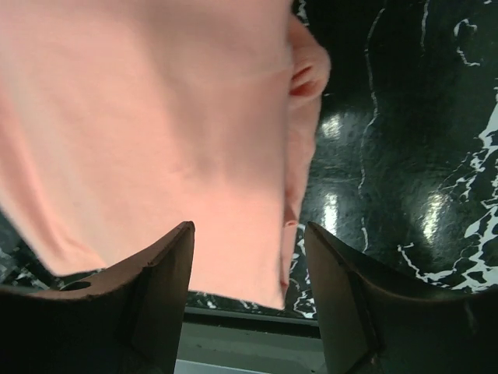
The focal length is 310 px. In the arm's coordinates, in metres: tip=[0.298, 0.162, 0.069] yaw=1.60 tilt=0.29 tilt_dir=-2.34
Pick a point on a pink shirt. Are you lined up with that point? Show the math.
Pink shirt: at (156, 118)
Spot straight below the gripper: (259, 194)
Offset right in the picture ≈ -0.055 m
Offset up in the picture ≈ 0.041 m
Picture right, in the arm's axes = (cos(yaw), sin(yaw)) = (cos(1.60), sin(1.60)) = (-0.029, 1.000)
Picture up, in the arm's axes = (-sin(yaw), cos(yaw)) = (-1.000, -0.029)
Move = offset right × picture right + offset up × picture up = -0.055 × (-0.029, 1.000) + 0.041 × (-1.000, -0.029) = (-0.039, -0.056) m
New position = tip + move = (0.298, 0.162) + (-0.039, -0.056) = (0.259, 0.106) m
Distance to move = √((-0.039)² + (-0.056)²) = 0.068 m
Lined up (within 0.02 m)? 0.068 ≥ 0.02, so no
